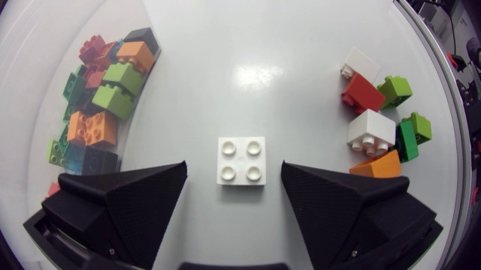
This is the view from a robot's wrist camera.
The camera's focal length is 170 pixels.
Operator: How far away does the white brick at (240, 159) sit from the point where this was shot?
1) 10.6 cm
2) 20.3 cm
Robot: 1) 10.6 cm
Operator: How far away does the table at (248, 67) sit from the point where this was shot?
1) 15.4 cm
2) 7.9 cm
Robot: 1) 15.4 cm
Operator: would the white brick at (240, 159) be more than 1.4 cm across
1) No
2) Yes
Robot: 2) Yes
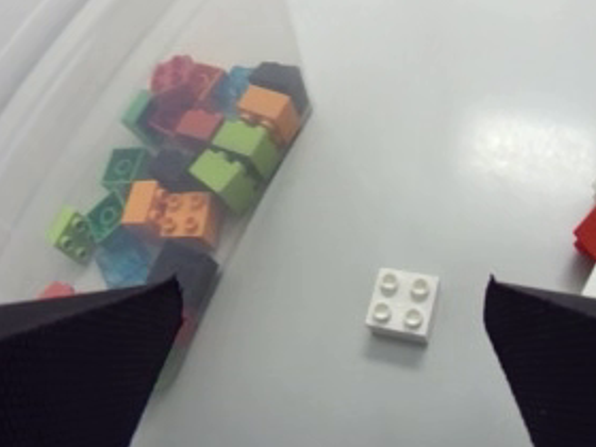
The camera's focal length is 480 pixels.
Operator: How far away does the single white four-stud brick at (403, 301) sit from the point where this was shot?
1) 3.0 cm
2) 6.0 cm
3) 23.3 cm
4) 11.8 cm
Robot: 3) 23.3 cm
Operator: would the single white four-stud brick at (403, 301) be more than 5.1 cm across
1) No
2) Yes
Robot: 1) No
